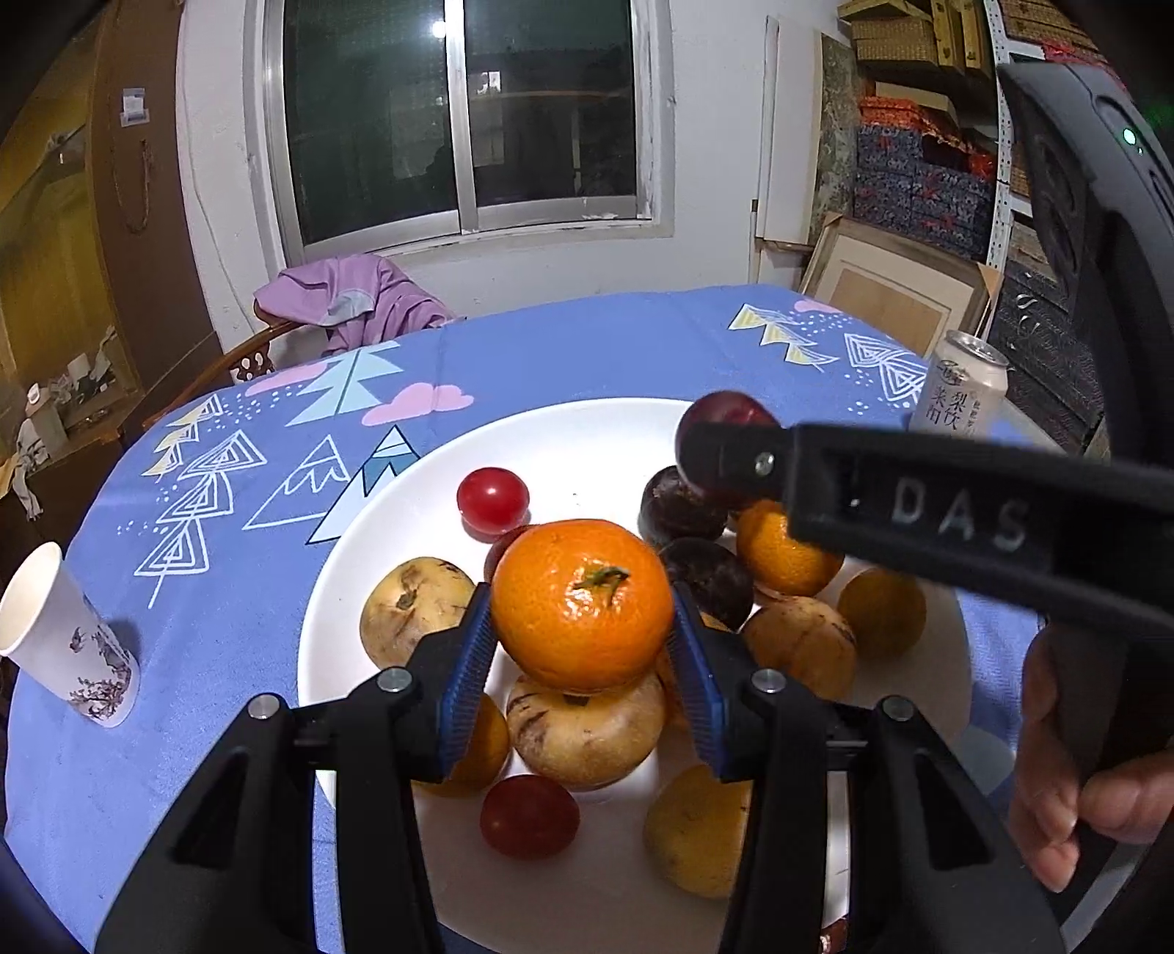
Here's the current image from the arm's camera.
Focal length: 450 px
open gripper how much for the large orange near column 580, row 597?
roughly 4.2 cm
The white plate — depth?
24.1 cm, roughly.
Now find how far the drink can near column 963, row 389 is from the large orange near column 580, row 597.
Roughly 29.4 cm.
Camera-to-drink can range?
Approximately 21.4 cm.
